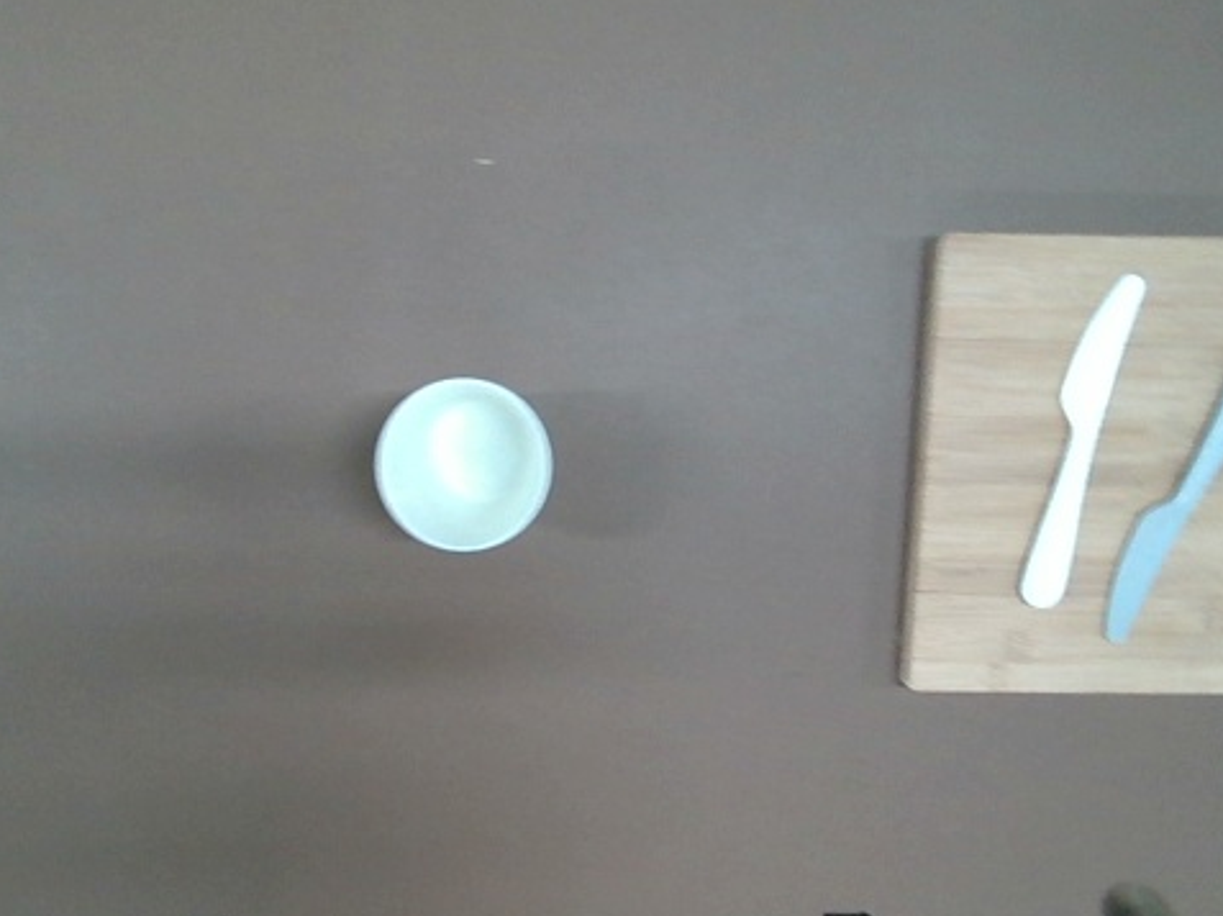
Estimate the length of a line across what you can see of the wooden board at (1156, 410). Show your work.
Physical span ~ 24.0 cm
Edge pixels: (1154, 692), (1158, 240)
Apparent span = sqrt((1158 - 1154)**2 + (692 - 240)**2) = 452 px
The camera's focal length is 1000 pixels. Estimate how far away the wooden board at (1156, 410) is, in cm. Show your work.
Distance from the camera = focal length * physical span / apparent span = 1000 * 24.0 / 452 = 53.1 cm
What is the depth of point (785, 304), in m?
0.508
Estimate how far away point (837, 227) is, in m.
0.501
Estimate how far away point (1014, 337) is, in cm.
50.5
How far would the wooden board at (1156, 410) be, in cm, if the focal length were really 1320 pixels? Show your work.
Distance from the camera = focal length * physical span / apparent span = 1320 * 24.0 / 452 = 70.1 cm
